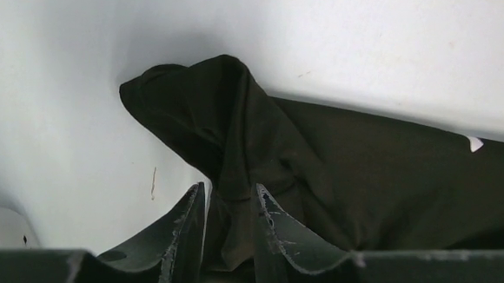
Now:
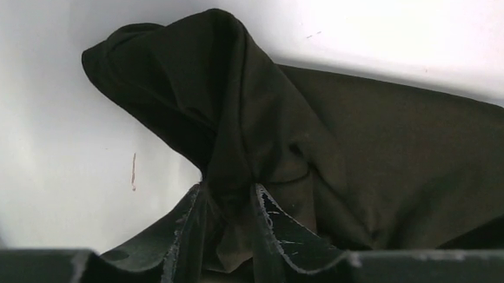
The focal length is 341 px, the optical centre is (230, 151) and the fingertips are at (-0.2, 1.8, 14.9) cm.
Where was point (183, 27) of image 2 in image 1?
[201, 68]
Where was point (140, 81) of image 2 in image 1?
[165, 109]
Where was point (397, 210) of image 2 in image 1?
[380, 224]
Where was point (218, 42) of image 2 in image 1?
[228, 80]
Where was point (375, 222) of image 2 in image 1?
[362, 235]
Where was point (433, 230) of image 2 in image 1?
[413, 244]
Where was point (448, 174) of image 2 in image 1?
[423, 193]
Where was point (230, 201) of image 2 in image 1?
[233, 208]
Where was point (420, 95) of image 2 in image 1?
[393, 124]
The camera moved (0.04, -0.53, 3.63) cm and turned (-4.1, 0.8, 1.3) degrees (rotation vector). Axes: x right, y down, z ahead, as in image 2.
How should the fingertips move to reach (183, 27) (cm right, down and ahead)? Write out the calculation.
In image 1: (201, 68)
Lens distortion: small
Corrected for the turn = (201, 68) rotated by (4.1, -0.8, -1.3) degrees = (193, 42)
Parallax in y = 42 - 27 = 15 px
Pixels from centre = 42 - 151 = -109 px
Depth = (focal length * move down - pixels from centre * move ahead) / parallax = (341 * (-0.53) - (-109) * 3.63) / 15 = (-180.73 - (-395.67)) / 15 = 214.94 / 15 = 14.3 cm
Right of the camera = (x - centre x) * depth / focal length = (183 - 230) * 14.3 / 341 = -2.0 cm
Down from the camera = (y - centre y) * depth / focal length = (27 - 151) * 14.3 / 341 = -5.2 cm
Offset = (right, down, depth) - fingertips = (-2.0, -5.2, 14.3) - (-0.2, 1.8, 14.9) = (-1.8, -7.0, -0.6) cm
Would closing now pinch that exact spot? no
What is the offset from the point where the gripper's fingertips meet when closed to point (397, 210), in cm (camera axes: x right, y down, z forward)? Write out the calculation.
In image 1: (380, 224)
Lens distortion: small
Corrected for the turn = (380, 224) rotated by (4.1, -0.8, -1.3) degrees = (374, 195)
Parallax in x = 374 - 397 = -23 px
Pixels from centre = 374 - 230 = 144 px
Depth = (focal length * move right - pixels from centre * move ahead) / parallax = (341 * 0.04 - 144 * 3.63) / (-23) = (13.64 - 522.72) / (-23) = -509.08 / (-23) = 22.1 cm
Right of the camera = (x - centre x) * depth / focal length = (397 - 230) * 22.1 / 341 = 10.8 cm
Down from the camera = (y - centre y) * depth / focal length = (210 - 151) * 22.1 / 341 = 3.8 cm
Offset = (right, down, depth) - fingertips = (10.8, 3.8, 22.1) - (-0.2, 1.8, 14.9) = (11.0, 2.0, 7.2) cm
Would closing now pinch that exact spot? no
